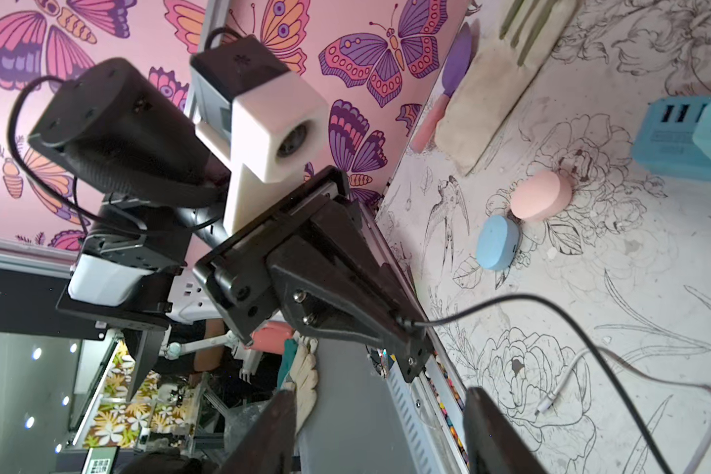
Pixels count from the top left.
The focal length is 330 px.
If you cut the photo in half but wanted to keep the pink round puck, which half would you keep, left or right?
right

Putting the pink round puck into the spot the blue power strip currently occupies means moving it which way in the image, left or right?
right

